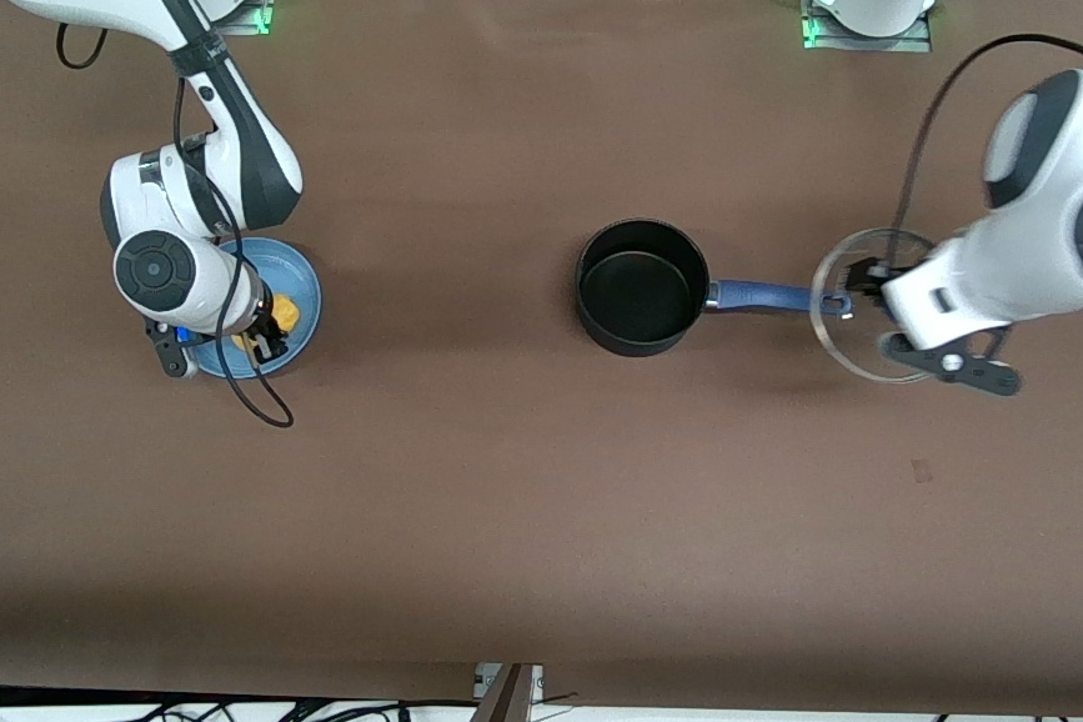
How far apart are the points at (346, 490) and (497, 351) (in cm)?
26.3
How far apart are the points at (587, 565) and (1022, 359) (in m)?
0.642
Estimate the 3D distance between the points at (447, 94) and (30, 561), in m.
0.832
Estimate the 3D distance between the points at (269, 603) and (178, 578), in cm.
11.9
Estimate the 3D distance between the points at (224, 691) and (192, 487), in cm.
24.5
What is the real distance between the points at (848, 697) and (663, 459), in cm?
34.4
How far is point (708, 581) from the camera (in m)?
1.000
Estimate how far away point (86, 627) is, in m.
0.982
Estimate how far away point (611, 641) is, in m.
0.979
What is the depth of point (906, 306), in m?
0.665
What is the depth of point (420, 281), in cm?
112.5
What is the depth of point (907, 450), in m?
1.049
